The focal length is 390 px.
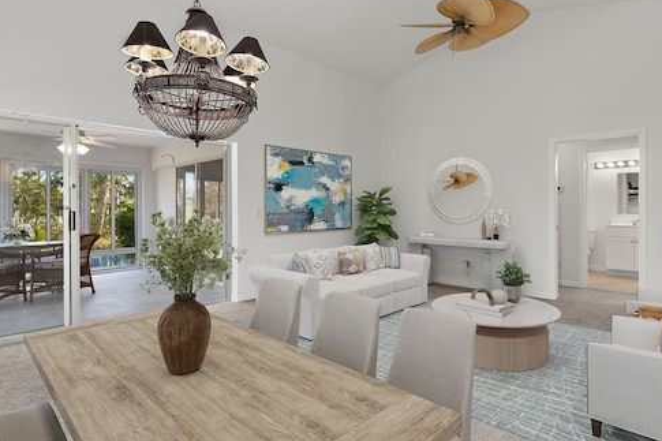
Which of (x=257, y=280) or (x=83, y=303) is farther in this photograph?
(x=83, y=303)

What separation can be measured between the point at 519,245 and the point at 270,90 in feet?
14.5

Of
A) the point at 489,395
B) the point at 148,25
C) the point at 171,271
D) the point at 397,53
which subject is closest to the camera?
the point at 171,271

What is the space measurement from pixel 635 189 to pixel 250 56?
8576mm

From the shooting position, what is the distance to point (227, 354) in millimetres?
1690

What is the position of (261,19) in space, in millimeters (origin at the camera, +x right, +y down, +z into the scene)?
(-933, -2650, 5005)

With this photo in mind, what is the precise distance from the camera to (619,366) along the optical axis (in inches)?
89.6

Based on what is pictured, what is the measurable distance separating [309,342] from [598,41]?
5469 mm

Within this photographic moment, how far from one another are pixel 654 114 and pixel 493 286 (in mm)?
3006

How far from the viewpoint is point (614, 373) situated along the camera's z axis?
7.53 feet

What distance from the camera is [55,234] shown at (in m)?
3.99

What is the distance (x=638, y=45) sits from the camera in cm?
524

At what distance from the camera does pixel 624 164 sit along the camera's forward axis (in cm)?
799

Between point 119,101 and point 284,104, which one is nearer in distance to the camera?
point 119,101

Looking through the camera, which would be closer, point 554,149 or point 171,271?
point 171,271

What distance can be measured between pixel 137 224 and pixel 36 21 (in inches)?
241

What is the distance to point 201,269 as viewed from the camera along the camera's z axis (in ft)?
5.00

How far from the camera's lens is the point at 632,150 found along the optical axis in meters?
7.82

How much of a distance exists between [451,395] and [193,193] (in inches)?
278

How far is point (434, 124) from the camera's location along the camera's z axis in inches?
274

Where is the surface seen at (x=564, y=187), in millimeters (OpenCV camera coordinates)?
(3972, -577, 6998)

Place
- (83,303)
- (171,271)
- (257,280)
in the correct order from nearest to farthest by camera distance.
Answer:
(171,271), (257,280), (83,303)

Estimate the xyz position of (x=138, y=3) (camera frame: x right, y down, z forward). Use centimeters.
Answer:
(-223, -251, 428)
